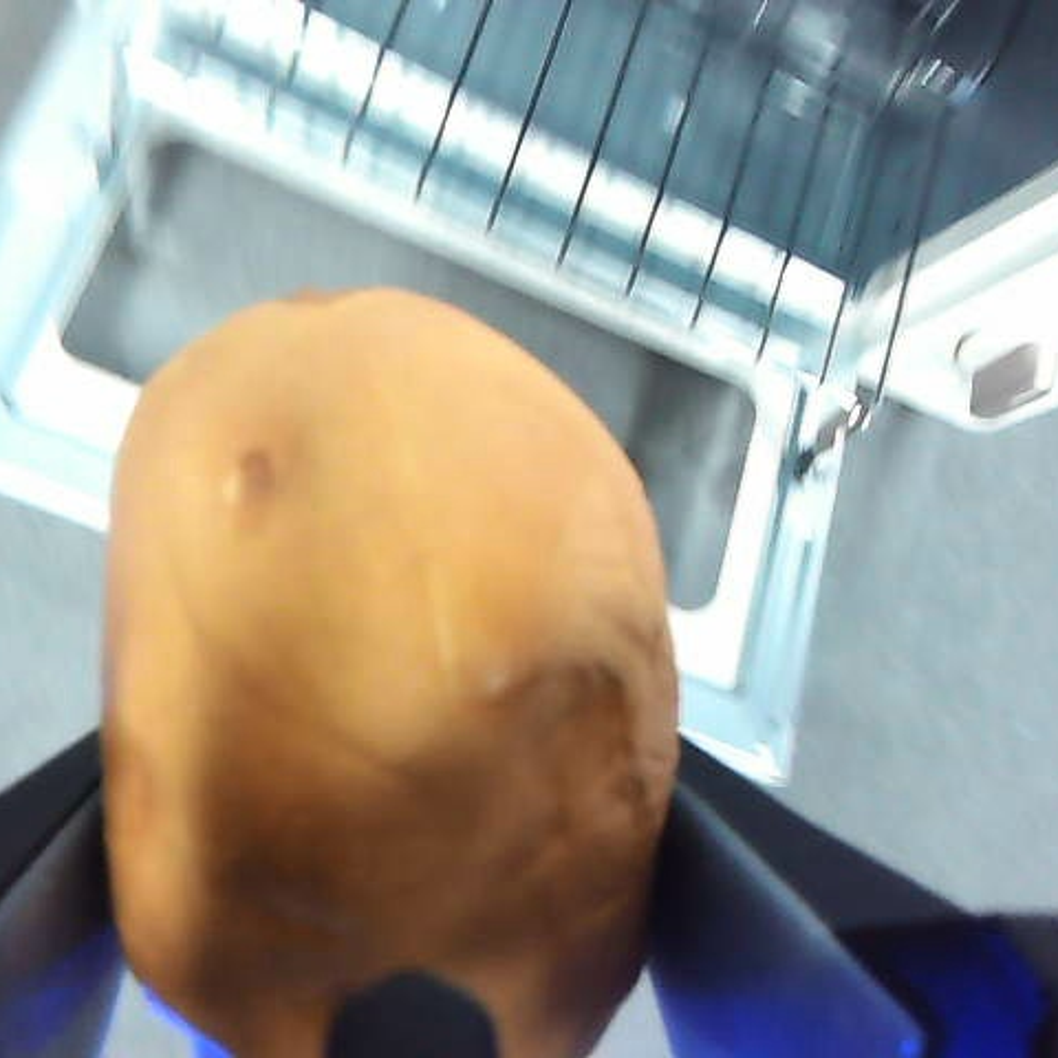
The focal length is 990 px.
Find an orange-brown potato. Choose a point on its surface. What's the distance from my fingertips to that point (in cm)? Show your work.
Where the fingertips would meet: at (407, 764), depth ≈ 12.3 cm
Orange-brown potato: at (389, 728), depth ≈ 7.7 cm
Forward = object depth − fingertip depth = 7.7 − 12.3 = -4.6 cm
Right of the fingertips ≈ -0.2 cm
Down from the fingertips ≈ -1.4 cm
Straight-line distance = √(forward² + right² + down²) = √((-4.6)² + (-0.2)² + (-1.4)²) = 4.8 cm
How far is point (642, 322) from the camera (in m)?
0.361
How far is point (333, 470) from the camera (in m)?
0.081
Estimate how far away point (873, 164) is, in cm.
37.8
